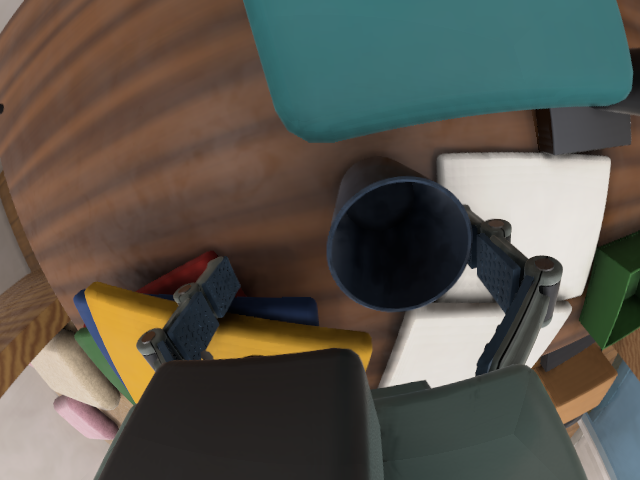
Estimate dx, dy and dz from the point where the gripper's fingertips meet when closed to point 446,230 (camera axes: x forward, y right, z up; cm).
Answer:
(-2.6, 5.9, 1.1)

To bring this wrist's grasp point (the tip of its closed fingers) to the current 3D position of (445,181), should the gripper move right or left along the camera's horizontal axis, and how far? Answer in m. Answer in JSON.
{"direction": "right", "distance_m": 0.082}

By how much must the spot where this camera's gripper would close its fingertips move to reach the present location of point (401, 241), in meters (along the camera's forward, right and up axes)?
(0.019, 0.046, 0.005)

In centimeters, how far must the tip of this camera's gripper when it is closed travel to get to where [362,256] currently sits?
1.7

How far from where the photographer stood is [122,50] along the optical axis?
16.9cm

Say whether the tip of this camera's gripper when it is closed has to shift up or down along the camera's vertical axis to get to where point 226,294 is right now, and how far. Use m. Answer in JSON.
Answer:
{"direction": "down", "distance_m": 0.028}

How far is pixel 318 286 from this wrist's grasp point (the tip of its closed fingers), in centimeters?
8.7

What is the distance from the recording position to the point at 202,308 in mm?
139

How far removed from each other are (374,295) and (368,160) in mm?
90

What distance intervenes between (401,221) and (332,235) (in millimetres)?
106

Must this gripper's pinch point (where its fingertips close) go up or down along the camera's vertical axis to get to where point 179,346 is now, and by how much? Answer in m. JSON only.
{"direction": "down", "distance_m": 0.043}

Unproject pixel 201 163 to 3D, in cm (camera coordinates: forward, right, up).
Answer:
(21.1, -9.5, 6.1)

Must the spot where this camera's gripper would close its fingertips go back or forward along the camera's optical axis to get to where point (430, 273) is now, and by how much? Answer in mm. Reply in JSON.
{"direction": "back", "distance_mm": 25}

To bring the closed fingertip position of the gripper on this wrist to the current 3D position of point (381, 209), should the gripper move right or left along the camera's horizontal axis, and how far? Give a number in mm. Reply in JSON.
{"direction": "right", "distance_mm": 35}

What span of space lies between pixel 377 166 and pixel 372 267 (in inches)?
2.35

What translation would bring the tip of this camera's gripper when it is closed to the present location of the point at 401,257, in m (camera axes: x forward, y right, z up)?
(0.004, 0.041, -0.005)

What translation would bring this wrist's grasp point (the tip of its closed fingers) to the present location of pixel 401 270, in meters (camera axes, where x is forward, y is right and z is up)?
(-0.007, 0.038, -0.012)

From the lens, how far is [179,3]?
15.4cm

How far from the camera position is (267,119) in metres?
0.195

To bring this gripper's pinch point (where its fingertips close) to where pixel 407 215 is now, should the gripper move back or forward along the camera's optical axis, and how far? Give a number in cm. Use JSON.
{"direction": "forward", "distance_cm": 3.7}
